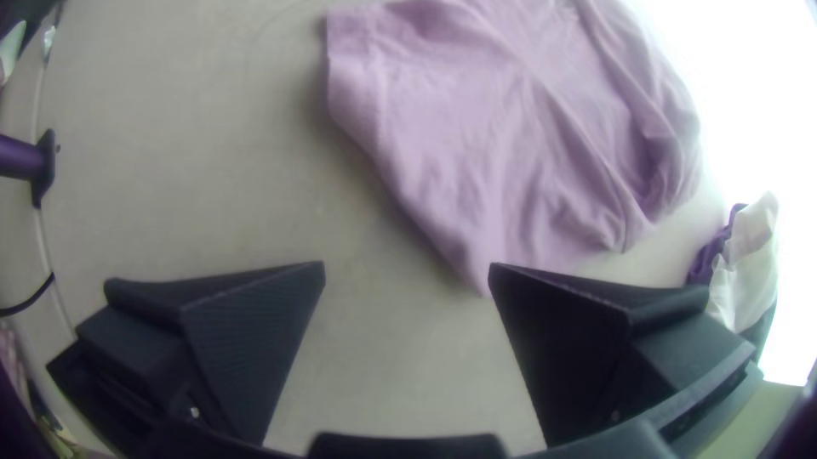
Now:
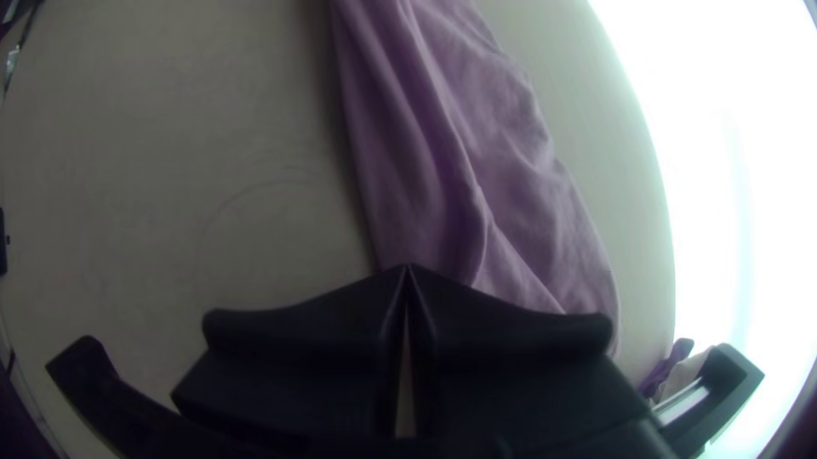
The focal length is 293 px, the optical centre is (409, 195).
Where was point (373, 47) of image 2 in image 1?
out of view
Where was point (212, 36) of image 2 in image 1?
out of view
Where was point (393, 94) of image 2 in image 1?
out of view
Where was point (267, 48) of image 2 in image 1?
out of view
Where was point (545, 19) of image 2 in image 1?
out of view
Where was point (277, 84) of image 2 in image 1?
out of view
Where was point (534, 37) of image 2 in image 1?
out of view
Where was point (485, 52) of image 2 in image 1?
out of view
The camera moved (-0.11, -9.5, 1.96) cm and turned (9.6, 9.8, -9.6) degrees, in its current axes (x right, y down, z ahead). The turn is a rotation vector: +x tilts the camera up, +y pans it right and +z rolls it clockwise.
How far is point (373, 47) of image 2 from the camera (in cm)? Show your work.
Match in image 1: out of view, so can't triangulate
Estimated depth ≈ 12.6 cm
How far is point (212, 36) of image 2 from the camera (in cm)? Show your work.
Match in image 1: out of view, so can't triangulate
Estimated depth ≈ 11.8 cm
